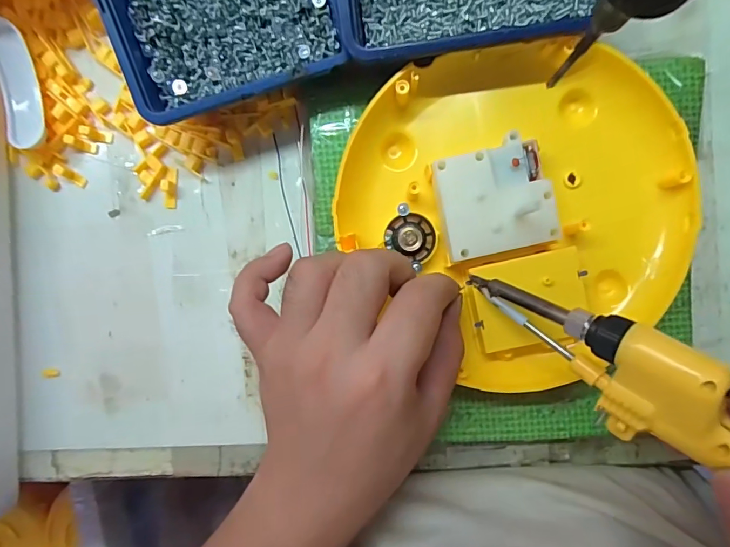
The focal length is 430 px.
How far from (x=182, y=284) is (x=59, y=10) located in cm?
18.0

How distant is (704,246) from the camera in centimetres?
26.4

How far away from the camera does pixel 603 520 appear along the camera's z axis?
0.22 m

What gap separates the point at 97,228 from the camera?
28.0 centimetres

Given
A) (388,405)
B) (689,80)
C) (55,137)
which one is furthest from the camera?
(55,137)

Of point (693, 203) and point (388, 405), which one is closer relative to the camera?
point (388, 405)

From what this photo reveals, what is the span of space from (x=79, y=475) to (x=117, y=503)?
228mm

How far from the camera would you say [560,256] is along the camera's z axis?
0.23m

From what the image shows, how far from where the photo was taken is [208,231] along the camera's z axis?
27.6 centimetres

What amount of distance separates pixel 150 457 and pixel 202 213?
16.6 cm

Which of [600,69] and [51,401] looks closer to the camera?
[600,69]

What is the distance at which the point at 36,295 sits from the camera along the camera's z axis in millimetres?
284

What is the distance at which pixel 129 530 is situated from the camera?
0.46 m

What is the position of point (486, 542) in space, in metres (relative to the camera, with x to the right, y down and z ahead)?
(0.066, 0.146, 0.220)

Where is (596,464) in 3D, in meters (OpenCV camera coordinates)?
(0.150, 0.124, 0.265)

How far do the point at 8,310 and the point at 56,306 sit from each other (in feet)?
0.08

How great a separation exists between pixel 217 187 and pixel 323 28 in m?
0.11

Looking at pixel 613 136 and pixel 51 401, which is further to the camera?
pixel 51 401

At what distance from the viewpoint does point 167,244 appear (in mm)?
278

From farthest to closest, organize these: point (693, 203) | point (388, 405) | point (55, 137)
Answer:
point (55, 137)
point (693, 203)
point (388, 405)

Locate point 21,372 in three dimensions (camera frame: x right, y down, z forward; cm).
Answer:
(-22.7, 6.7, 28.1)

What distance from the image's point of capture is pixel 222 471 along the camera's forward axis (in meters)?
0.28

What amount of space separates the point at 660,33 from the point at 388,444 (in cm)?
28.8
